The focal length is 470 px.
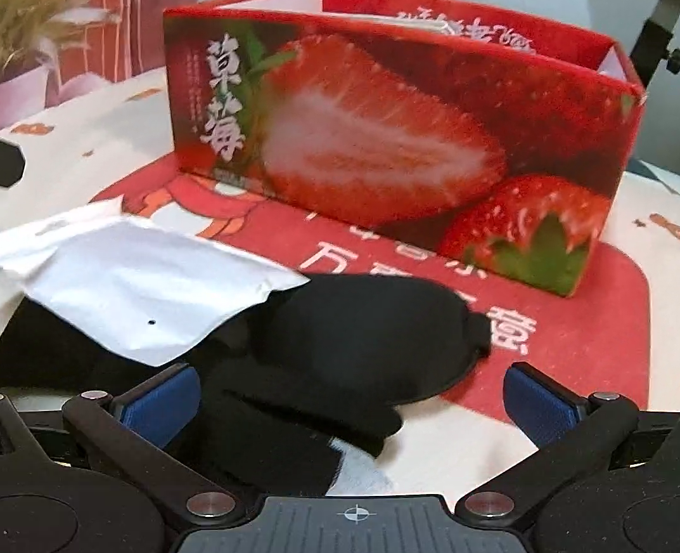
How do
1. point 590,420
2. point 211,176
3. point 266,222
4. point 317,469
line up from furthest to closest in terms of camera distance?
point 211,176 → point 266,222 → point 317,469 → point 590,420

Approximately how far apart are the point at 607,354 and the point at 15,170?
30.2 centimetres

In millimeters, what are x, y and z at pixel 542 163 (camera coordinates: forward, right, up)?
(222, 104, 57)

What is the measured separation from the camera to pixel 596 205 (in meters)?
0.219

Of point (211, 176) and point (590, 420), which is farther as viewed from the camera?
point (211, 176)

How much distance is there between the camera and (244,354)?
200mm

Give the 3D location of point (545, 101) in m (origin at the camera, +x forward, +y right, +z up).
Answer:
(0.203, 0.099, 0.084)

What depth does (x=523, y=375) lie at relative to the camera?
11.9 cm

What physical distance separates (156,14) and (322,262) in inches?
20.66

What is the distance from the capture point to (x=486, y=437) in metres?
0.189

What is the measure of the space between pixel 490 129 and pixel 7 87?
528 millimetres

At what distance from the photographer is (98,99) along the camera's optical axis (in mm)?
504

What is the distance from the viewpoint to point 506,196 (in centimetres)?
24.3

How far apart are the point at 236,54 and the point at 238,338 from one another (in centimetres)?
18.4

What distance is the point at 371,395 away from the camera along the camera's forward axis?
0.190m

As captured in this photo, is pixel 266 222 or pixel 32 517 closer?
pixel 32 517

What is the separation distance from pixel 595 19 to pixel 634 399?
1.121m

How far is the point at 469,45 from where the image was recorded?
0.206 m

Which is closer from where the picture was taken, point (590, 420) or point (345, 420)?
point (590, 420)

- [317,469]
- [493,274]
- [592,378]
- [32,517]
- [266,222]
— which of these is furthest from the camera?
[266,222]

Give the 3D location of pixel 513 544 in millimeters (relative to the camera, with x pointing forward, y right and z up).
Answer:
(49, 21, -34)

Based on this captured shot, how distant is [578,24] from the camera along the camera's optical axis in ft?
2.754

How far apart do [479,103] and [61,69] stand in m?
0.522
